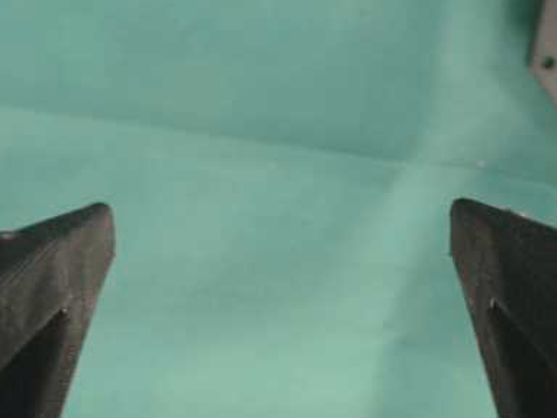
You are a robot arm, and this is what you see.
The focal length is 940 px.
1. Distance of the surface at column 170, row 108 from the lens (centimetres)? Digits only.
40
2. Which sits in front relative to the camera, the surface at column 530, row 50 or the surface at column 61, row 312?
surface at column 61, row 312
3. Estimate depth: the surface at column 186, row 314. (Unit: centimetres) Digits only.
44
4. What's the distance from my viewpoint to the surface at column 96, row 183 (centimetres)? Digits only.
41
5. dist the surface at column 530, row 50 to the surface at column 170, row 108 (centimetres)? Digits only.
15
